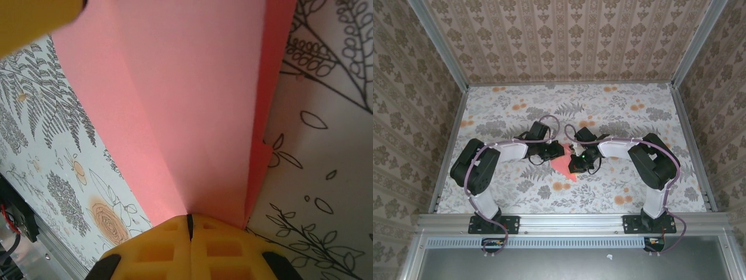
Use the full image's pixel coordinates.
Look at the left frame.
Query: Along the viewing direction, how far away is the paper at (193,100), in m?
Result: 0.068 m.
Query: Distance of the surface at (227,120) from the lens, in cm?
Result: 6.4 cm.
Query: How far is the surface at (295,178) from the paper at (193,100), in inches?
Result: 1.4 in.
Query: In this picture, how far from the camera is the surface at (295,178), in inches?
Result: 2.4 in.
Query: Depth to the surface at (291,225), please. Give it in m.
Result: 0.067 m.
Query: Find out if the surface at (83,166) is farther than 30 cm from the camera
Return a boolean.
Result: False
